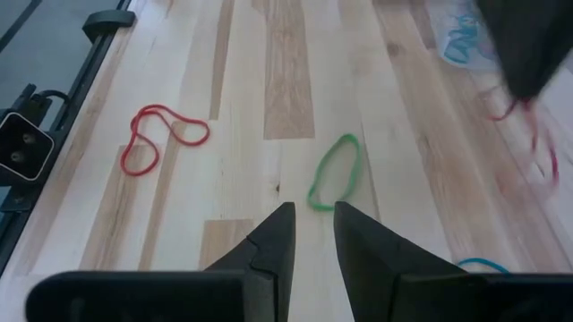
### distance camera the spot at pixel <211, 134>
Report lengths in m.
I'd say 0.266 metres.

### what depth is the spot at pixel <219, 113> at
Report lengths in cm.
28.0 centimetres, roughly.

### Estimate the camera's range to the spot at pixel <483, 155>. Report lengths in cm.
About 24.5 centimetres from the camera.

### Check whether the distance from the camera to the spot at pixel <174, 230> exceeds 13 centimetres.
yes

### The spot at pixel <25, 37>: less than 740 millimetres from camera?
no

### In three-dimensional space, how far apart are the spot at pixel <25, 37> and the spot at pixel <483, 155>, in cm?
Best guess: 236.2 centimetres.

